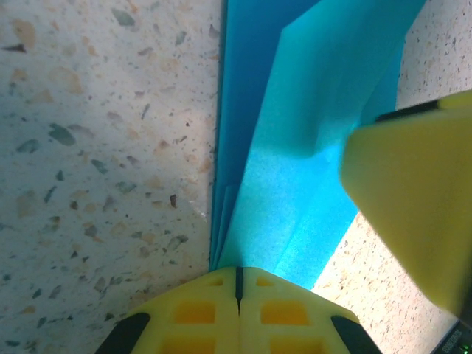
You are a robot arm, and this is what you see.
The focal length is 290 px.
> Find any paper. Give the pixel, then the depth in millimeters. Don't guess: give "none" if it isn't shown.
<295, 147>, 91 mm
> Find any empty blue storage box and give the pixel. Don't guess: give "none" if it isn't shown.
none
